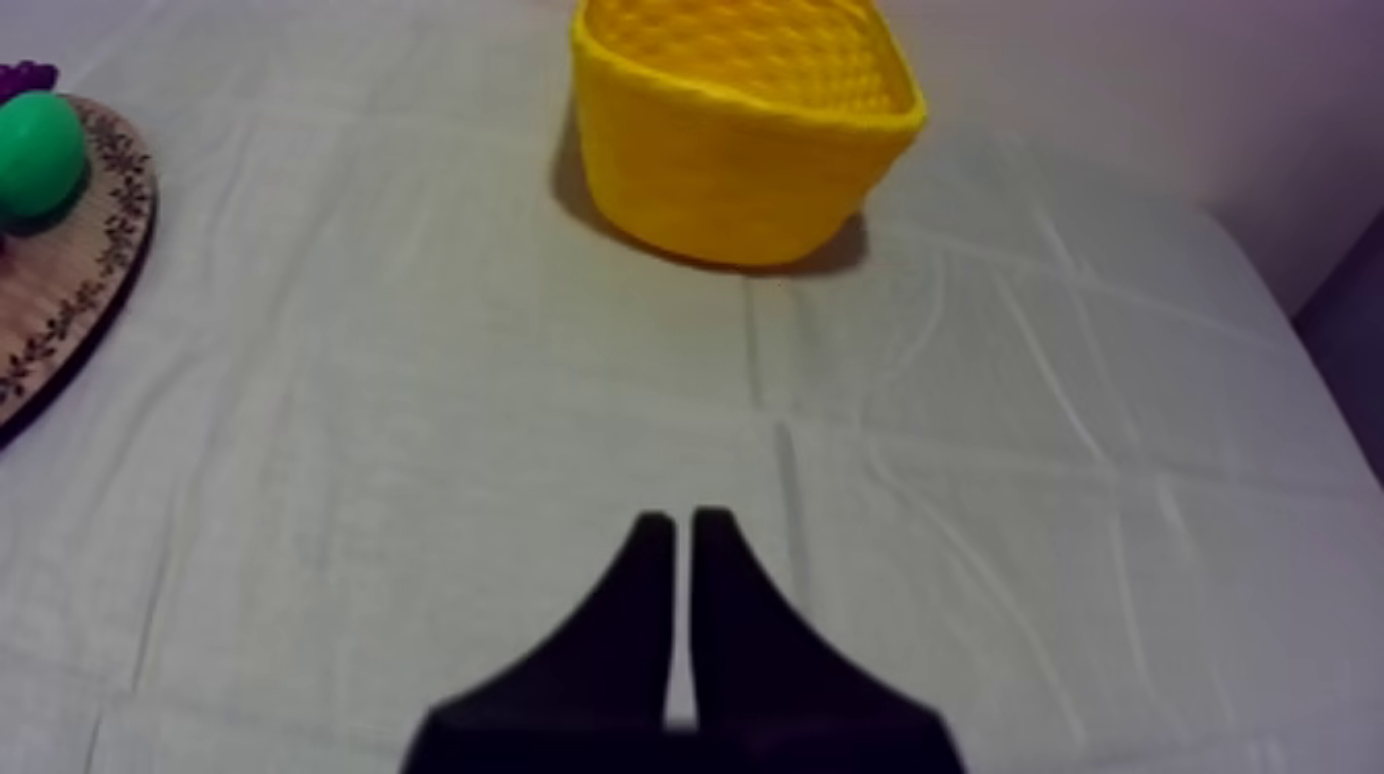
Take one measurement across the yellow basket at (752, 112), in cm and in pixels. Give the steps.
True size ≈ 15.8 cm
Opposite edges: (581, 132), (915, 132)
Size in pixels = 915 − 581 = 334 px
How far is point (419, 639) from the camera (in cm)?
24.7
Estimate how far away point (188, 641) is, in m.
0.218
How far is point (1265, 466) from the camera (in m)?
0.445
